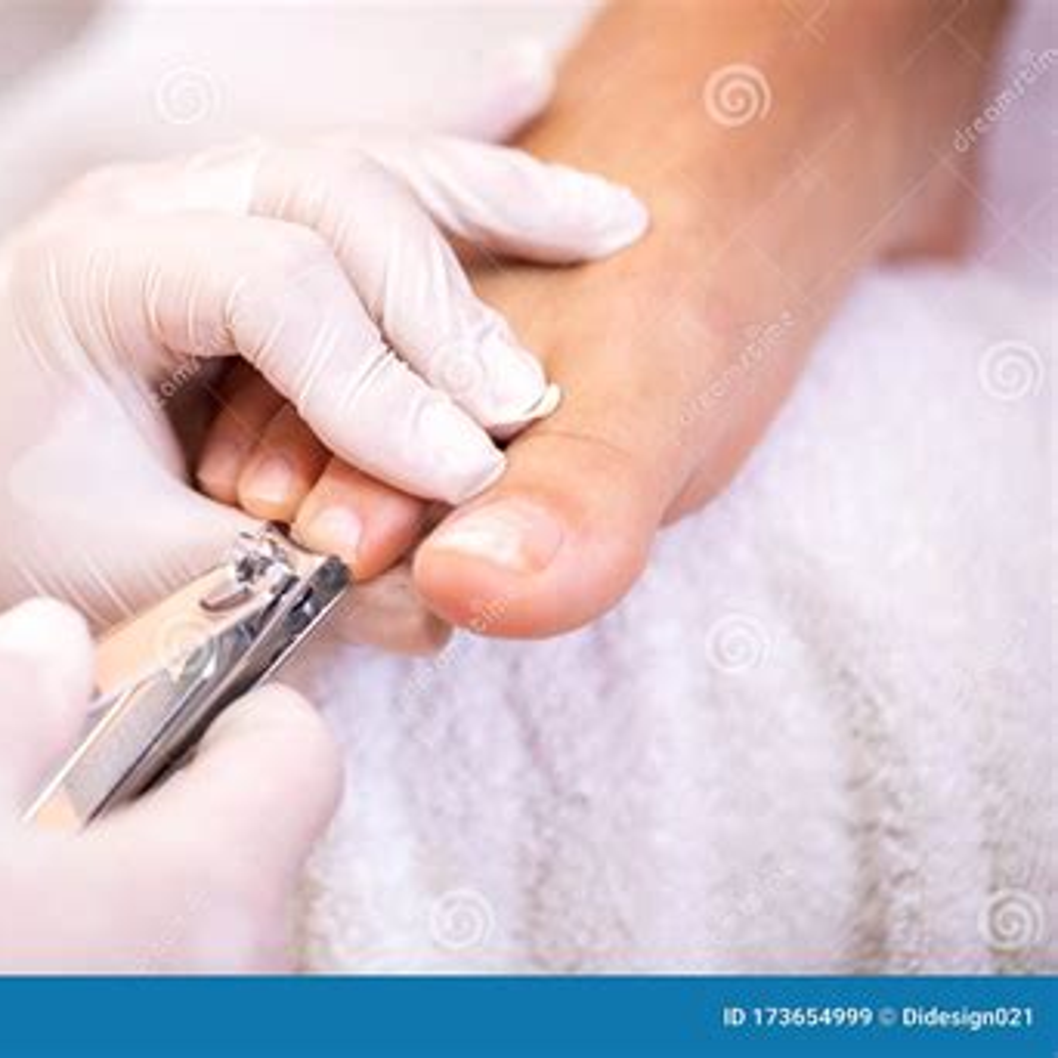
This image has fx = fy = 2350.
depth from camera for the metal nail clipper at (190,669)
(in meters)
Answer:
0.367 meters.
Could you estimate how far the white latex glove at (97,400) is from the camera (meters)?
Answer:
0.418 meters.
